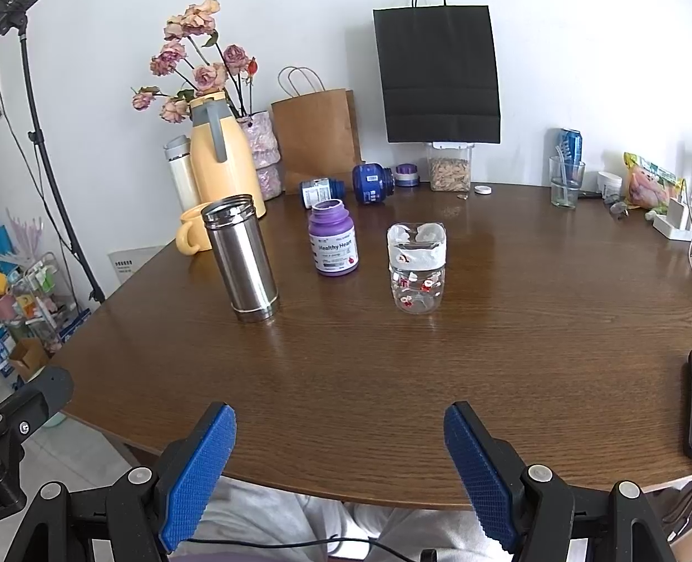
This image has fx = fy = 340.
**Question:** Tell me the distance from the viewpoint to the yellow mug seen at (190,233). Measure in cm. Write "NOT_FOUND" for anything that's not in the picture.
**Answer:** The yellow mug seen at (190,233) sits about 61.5 cm away.

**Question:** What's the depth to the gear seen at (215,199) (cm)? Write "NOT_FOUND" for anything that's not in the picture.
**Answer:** NOT_FOUND

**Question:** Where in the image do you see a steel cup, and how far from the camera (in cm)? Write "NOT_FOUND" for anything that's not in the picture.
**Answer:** (241,262), 38.7 cm

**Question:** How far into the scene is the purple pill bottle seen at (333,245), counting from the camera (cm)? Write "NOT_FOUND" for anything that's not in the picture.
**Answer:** Somewhere near 46.0 cm.

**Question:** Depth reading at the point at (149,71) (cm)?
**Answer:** Estimated at 80.3 cm.

